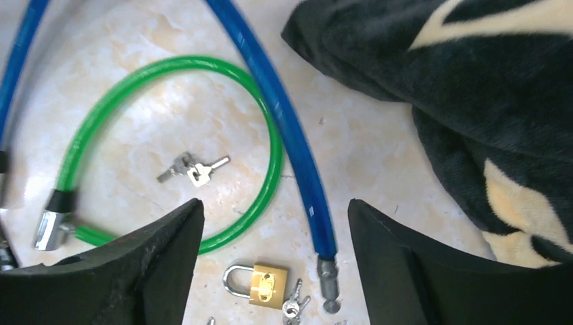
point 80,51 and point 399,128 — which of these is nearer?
point 399,128

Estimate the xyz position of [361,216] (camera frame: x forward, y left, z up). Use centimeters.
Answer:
(13.0, -3.3, -2.3)

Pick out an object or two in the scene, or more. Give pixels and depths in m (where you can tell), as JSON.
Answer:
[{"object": "green cable", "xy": [135, 87]}, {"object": "cushion", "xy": [439, 101], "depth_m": 0.184}]

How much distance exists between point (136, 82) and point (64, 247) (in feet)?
0.594

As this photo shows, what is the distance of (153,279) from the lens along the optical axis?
8.8cm

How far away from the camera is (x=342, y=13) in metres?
0.222

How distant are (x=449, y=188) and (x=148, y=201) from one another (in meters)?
0.271

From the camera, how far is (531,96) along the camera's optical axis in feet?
0.479

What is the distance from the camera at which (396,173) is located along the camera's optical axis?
26.6cm

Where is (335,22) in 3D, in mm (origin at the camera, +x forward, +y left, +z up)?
(224, -38, 110)

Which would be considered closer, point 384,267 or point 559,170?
point 384,267

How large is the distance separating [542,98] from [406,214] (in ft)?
0.476

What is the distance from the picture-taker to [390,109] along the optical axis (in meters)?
0.267

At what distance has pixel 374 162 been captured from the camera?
268 millimetres

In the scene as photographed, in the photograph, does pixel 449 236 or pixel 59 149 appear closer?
pixel 449 236

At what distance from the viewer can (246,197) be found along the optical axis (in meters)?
0.277

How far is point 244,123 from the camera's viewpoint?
0.279m

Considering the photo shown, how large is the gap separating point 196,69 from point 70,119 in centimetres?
14.1
